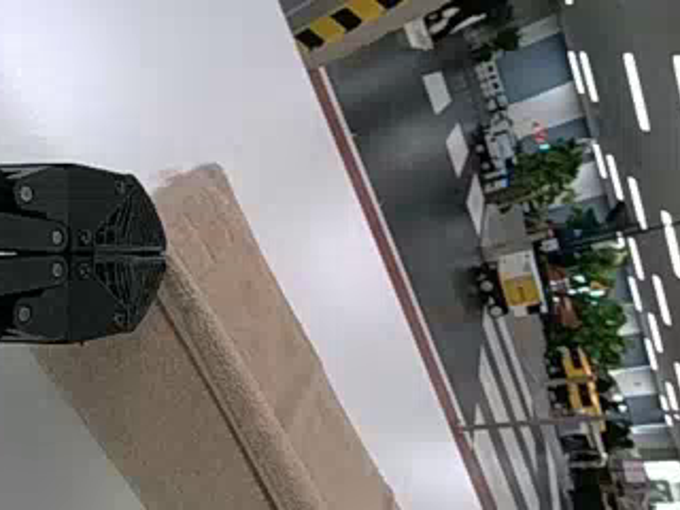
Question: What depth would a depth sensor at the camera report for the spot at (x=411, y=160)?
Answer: about 4.51 m

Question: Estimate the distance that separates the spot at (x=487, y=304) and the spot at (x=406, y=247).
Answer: about 2.78 m

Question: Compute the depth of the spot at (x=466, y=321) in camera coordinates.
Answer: about 4.82 m

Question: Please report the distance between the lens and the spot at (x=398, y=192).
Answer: about 3.83 m

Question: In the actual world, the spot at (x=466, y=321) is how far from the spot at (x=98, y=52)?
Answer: about 4.81 m

